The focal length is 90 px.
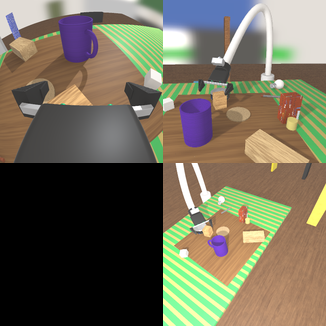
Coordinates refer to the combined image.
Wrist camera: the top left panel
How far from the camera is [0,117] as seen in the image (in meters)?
0.144

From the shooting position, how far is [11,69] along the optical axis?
233 millimetres

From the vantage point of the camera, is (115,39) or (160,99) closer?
(160,99)

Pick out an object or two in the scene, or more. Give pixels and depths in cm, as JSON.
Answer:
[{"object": "block", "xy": [153, 79], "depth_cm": 15.1}, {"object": "mug", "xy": [77, 38], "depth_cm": 17.2}]

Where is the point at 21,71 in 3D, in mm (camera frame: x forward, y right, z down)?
(222, -176, -28)

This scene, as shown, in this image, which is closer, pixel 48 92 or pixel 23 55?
pixel 48 92

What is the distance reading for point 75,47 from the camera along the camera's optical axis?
0.189 m

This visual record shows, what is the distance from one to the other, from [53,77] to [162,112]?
0.903ft

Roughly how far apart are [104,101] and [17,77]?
242mm

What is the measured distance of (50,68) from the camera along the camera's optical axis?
222 millimetres

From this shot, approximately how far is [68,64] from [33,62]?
0.113 m

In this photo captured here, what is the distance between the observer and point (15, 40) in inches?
10.41

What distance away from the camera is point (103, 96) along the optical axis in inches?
6.82

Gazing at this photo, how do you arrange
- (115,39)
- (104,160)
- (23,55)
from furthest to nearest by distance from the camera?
(115,39) > (23,55) > (104,160)

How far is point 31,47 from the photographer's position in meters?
0.243

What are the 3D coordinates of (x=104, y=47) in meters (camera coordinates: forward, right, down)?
(0.268, 0.072, -0.111)

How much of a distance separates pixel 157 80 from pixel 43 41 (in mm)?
391

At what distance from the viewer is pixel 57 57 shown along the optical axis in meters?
0.246
